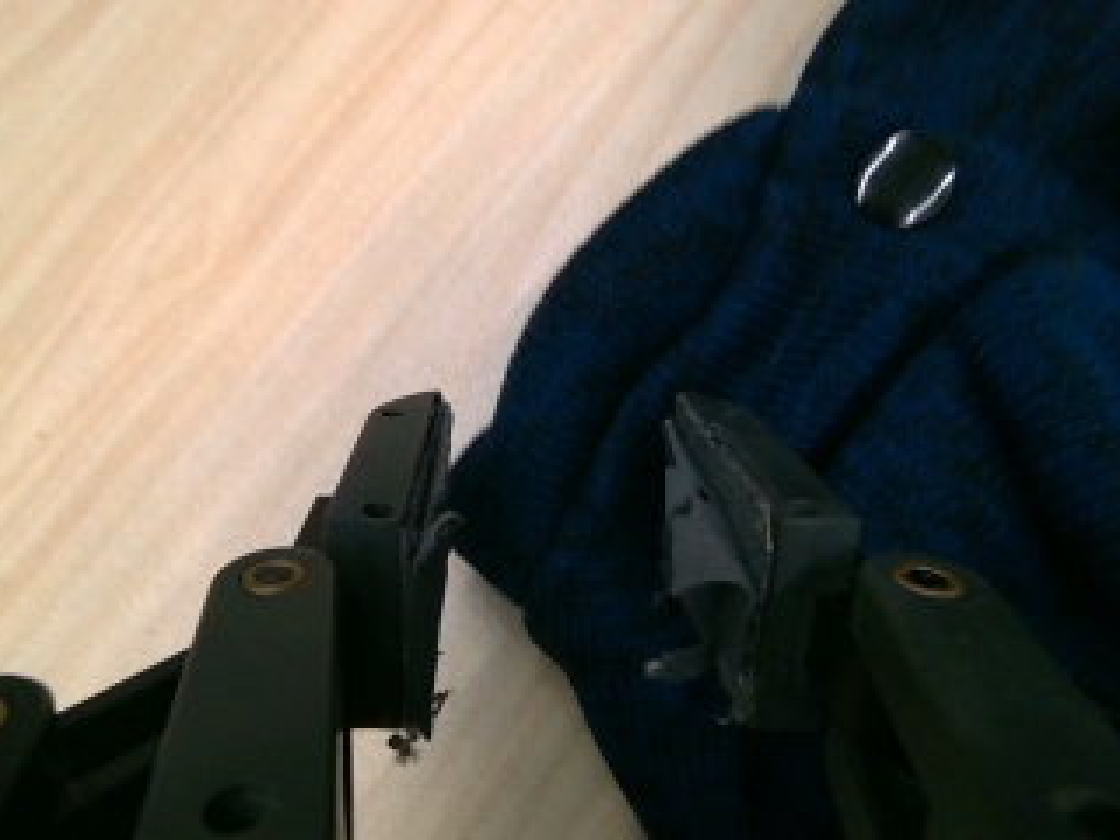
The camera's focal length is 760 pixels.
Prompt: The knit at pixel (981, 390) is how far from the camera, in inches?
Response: The knit at pixel (981, 390) sits about 3.7 in away.

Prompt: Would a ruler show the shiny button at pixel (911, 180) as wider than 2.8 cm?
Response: No

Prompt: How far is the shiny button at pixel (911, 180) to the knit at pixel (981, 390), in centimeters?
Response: I get 2.9 cm.

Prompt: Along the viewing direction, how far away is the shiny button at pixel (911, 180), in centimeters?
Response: 10.0 cm, roughly.

